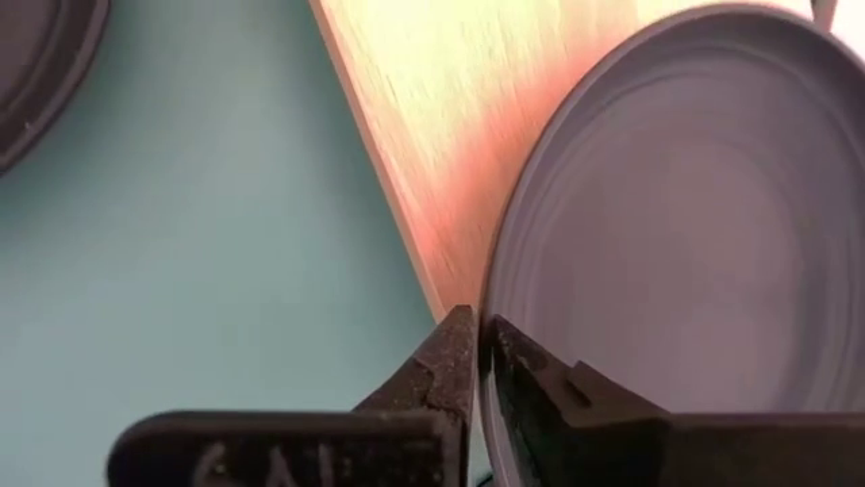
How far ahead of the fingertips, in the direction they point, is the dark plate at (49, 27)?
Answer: 39 millimeters.
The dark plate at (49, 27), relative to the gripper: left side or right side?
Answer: left
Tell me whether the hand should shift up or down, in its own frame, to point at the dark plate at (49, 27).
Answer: Up.
